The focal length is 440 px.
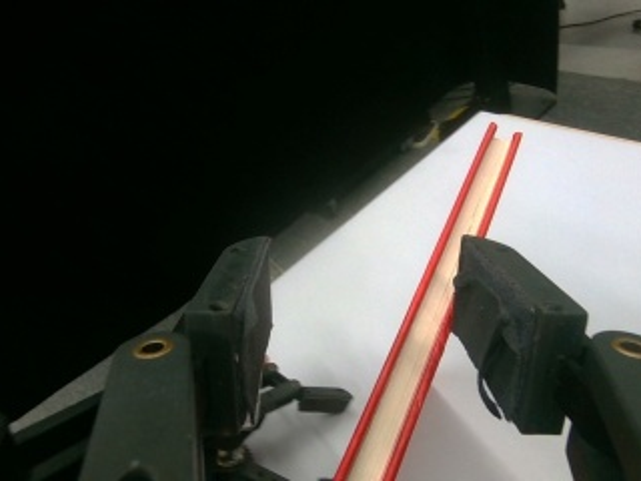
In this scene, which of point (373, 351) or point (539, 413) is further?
point (373, 351)

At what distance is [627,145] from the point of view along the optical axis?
42.1cm

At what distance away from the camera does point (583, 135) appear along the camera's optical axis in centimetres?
45.4

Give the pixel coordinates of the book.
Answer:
(431, 331)

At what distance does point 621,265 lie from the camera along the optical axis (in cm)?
33.8

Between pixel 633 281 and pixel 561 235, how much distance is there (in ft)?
0.23

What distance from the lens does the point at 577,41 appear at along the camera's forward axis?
5.768 feet

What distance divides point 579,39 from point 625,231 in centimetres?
181.8

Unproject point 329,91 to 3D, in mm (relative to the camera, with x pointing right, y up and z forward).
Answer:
(22, 365, 1064)

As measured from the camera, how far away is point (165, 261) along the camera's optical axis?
0.96 metres

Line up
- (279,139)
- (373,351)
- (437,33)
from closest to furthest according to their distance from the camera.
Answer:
(373,351)
(279,139)
(437,33)

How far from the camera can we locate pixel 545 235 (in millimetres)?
386

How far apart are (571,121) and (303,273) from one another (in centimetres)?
135.0

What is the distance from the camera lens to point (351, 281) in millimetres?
445

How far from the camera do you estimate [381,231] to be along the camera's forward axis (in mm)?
476

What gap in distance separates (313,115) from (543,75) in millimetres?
894

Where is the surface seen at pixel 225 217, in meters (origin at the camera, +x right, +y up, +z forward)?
(-0.221, 0.054, 1.013)

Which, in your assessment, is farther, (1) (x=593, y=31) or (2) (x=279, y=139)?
(1) (x=593, y=31)
